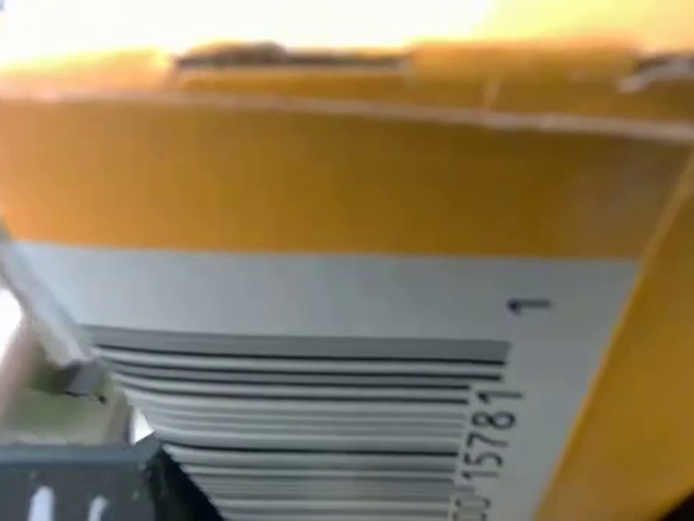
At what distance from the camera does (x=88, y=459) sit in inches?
1.41

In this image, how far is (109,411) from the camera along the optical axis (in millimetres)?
297

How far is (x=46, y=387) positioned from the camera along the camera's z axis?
0.26 m

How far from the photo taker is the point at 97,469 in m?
0.04

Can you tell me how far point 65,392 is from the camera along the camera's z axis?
0.893 ft
